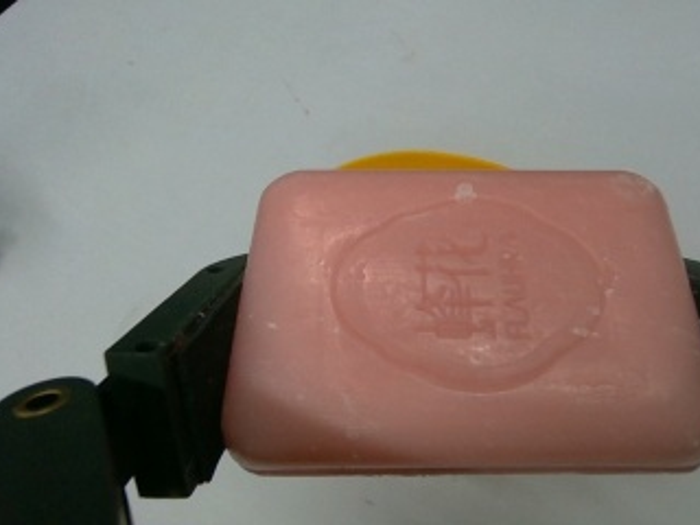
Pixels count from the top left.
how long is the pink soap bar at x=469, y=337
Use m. approx. 0.075 m
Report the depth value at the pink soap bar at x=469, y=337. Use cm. approx. 7.3 cm
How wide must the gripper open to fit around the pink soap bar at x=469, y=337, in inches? approx. 2.0 in
